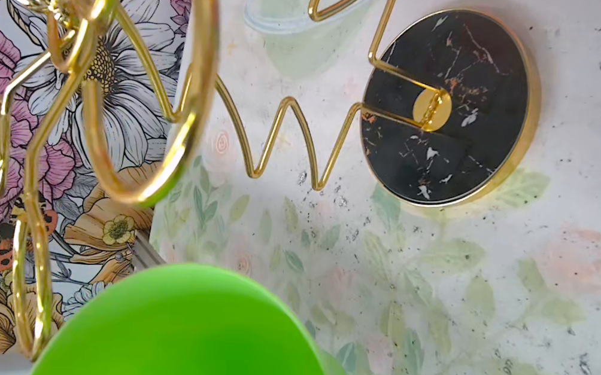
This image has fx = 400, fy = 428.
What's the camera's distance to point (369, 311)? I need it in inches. 16 in
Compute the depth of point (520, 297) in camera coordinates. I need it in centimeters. 30 cm
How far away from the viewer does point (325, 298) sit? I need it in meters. 0.44 m
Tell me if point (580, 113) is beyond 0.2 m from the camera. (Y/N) Y
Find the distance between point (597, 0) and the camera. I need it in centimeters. 28 cm
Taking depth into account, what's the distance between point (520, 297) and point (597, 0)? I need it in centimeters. 20 cm
